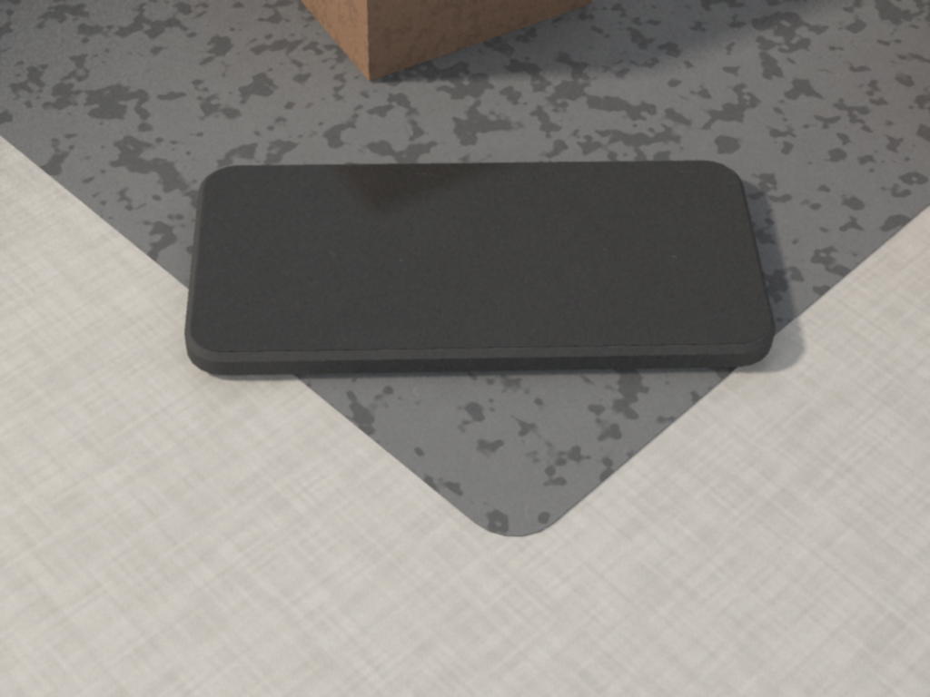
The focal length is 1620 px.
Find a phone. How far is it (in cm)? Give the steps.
Pixel: (475, 269)
Opposite edges: (191, 271), (760, 261)
Apparent size = sqrt((760 - 191)^2 + (271 - 261)^2) = 569 px
Real size: about 14.8 cm
Depth = focal length * real size / apparent size = 1620 * 14.8 / 569 = 42.1 cm
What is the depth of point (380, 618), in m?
0.359
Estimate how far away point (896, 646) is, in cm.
35.8
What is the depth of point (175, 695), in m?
0.346
